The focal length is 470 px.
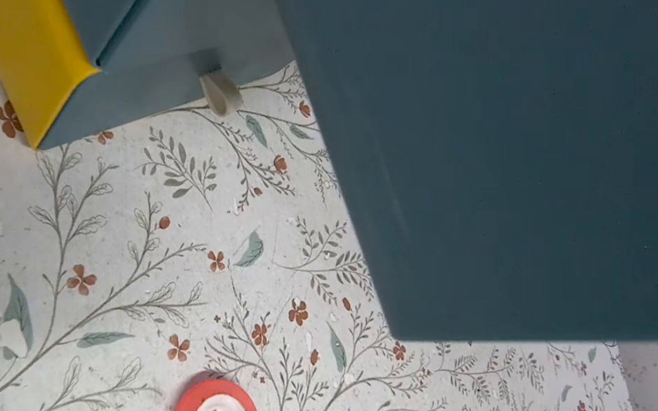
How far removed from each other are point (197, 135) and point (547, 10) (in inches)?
8.67

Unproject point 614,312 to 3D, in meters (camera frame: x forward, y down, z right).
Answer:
(0.090, 0.017, 0.044)

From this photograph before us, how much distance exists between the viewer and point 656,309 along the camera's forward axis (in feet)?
0.283

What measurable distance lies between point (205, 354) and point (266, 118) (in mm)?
152

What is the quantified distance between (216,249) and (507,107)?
20.1cm

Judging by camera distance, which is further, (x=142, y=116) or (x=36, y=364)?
(x=142, y=116)

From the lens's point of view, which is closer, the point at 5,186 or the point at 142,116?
the point at 5,186

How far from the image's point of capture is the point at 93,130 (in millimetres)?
212

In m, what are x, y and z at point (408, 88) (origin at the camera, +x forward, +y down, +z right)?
(0.098, -0.020, 0.013)

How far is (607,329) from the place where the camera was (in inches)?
3.57

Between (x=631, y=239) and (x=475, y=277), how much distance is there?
2.4 centimetres

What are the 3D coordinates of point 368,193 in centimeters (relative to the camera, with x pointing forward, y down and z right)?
(10.9, -0.2, 0.7)

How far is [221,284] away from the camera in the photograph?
0.262m

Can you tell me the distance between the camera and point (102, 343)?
0.663ft

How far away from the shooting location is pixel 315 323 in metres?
0.309

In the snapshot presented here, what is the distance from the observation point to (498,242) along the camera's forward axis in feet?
0.318

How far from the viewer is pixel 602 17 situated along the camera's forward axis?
0.081 m

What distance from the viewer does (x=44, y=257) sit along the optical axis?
0.191 metres

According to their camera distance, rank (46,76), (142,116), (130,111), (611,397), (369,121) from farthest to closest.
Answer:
(611,397), (142,116), (130,111), (46,76), (369,121)

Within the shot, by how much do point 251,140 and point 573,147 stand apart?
238mm

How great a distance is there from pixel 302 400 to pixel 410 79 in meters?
0.232

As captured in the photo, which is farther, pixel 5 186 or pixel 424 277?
pixel 5 186

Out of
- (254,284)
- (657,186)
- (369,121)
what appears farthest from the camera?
(254,284)
